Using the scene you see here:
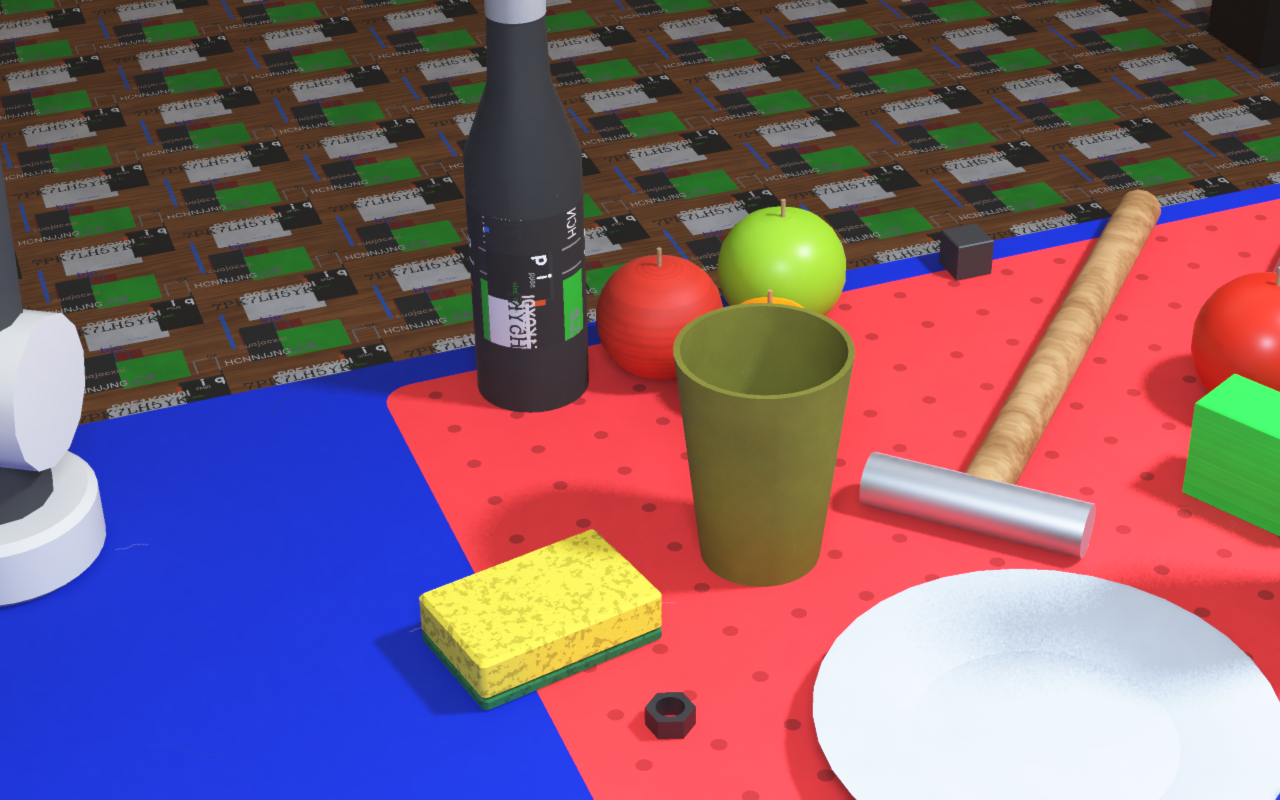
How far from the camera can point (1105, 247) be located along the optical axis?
1.258 m

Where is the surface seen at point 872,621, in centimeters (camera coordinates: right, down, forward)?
(10.4, 9.9, 99.6)

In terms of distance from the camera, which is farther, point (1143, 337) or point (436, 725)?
point (1143, 337)

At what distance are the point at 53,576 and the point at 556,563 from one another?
23.8 centimetres

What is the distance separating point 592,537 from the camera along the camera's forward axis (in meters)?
1.034

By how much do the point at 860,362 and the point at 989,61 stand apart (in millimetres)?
1830

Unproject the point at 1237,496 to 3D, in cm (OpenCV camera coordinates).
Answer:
(29.0, 4.7, 107.8)

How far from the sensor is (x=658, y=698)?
96.4 cm

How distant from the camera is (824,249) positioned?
1202 mm

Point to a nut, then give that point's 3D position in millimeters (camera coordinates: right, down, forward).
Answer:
(670, 707), at (13, 134, 968)

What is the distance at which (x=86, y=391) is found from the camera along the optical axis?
2309 mm

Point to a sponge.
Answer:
(540, 618)

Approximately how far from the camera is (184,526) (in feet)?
3.581

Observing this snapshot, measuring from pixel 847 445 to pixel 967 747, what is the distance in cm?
23.6

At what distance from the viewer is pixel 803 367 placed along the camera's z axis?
1045 mm

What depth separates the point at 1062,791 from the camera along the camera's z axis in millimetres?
921

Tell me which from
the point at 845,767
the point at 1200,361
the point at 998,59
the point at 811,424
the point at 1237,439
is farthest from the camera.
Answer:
the point at 998,59

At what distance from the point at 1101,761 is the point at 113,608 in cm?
45.5

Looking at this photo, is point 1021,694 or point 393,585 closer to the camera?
point 1021,694
